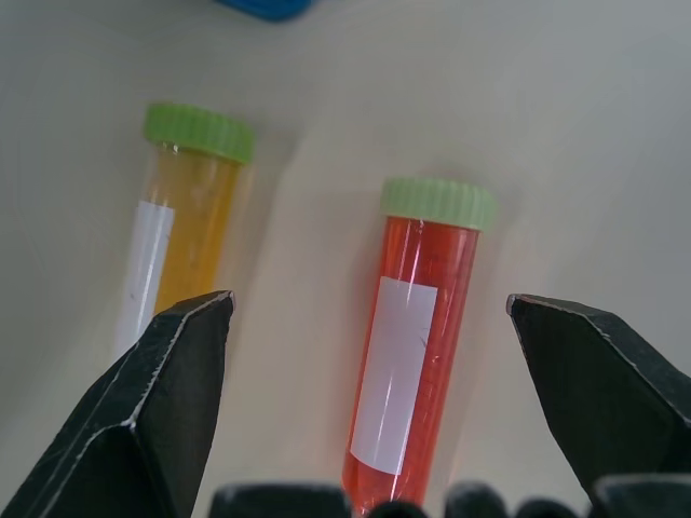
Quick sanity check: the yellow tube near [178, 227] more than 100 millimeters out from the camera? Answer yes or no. yes
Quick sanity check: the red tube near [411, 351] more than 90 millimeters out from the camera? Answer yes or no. yes
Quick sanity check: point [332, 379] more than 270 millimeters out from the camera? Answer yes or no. no
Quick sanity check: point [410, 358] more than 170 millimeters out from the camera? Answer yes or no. no
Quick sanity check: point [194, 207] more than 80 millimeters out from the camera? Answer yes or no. yes
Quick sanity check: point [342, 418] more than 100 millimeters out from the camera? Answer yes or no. yes
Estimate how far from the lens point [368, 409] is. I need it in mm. 137
